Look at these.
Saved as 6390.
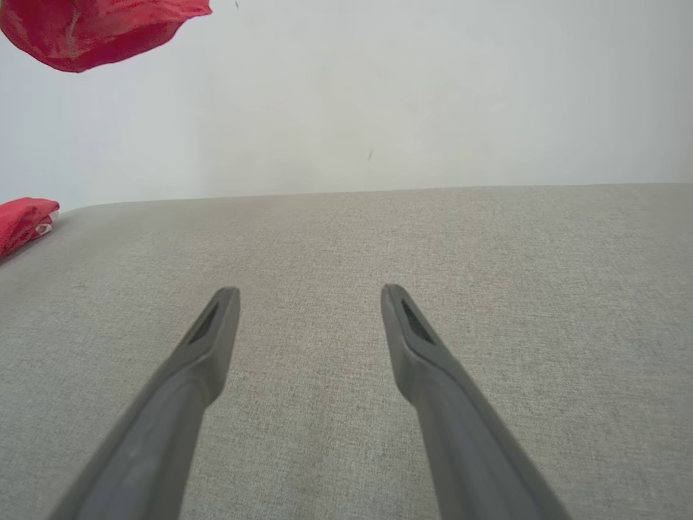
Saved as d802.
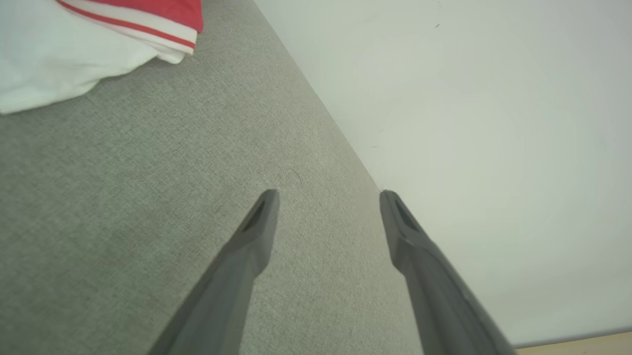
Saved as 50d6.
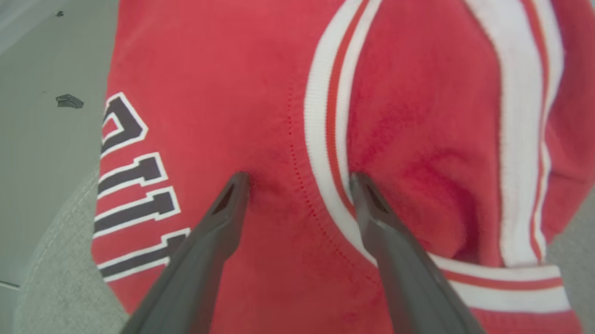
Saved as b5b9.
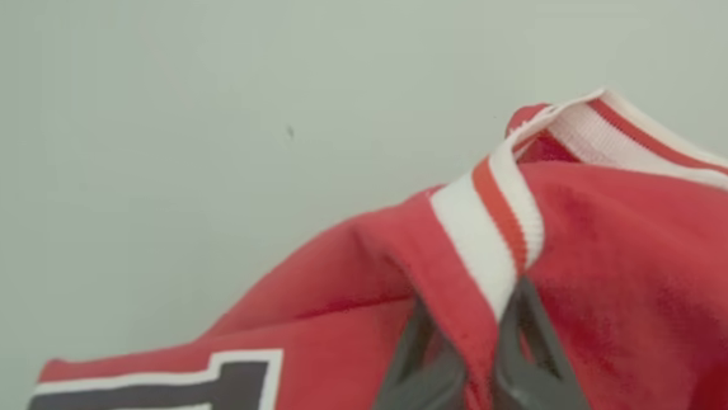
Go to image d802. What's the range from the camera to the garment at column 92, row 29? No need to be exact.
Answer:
13 cm
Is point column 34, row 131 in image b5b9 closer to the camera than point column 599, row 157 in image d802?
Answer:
yes
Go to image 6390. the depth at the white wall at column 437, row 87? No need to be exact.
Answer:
56 cm
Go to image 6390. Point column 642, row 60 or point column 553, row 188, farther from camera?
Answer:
point column 642, row 60
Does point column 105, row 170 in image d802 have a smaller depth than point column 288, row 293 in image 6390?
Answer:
yes
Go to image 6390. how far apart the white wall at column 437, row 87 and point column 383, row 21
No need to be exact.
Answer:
12 cm
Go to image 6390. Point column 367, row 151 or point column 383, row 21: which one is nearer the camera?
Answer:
point column 383, row 21
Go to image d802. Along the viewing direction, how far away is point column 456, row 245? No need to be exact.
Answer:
83 cm
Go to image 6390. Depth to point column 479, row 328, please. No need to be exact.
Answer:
22 cm
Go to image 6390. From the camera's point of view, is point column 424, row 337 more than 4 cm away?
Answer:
yes
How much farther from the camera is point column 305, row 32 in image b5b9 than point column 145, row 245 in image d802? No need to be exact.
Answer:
29 cm
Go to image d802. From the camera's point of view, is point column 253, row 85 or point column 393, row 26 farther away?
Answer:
point column 393, row 26
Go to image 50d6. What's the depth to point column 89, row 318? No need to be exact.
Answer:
12 cm
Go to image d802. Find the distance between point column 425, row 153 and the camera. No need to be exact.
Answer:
67 cm
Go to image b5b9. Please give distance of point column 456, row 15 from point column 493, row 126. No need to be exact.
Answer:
10 cm
